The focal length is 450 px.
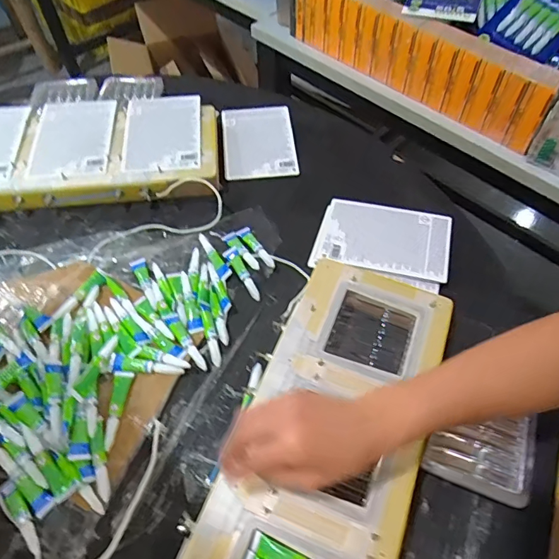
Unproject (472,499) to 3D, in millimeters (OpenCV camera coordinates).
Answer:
(190, 216, 440)

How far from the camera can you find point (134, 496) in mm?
441

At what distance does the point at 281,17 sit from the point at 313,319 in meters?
0.707

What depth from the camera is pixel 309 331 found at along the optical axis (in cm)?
50.1

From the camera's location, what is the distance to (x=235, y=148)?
730mm

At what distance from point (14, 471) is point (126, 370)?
139 millimetres

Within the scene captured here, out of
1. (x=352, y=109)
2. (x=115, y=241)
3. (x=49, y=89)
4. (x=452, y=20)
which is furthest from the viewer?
(x=352, y=109)

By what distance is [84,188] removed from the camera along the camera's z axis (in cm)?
63.2

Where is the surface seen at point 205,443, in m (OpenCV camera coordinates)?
(-0.077, 0.173, 0.472)

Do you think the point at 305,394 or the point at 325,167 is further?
the point at 325,167

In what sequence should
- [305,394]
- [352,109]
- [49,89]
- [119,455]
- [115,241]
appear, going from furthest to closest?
[352,109]
[49,89]
[115,241]
[119,455]
[305,394]

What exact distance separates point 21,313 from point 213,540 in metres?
0.348

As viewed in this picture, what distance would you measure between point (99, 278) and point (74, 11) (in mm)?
2244

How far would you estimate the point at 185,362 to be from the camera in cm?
49.9

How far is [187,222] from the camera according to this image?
642 mm

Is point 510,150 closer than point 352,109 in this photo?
Yes

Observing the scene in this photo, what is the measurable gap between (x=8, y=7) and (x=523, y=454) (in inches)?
100.84

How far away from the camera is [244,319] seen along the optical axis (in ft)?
1.815

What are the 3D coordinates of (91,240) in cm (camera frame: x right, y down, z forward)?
(-25.8, -5.4, 61.6)

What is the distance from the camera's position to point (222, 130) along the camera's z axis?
0.748 m

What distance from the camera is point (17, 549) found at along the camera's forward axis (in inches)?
16.27

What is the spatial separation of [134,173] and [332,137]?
0.325 metres

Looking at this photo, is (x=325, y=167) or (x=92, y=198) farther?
(x=325, y=167)
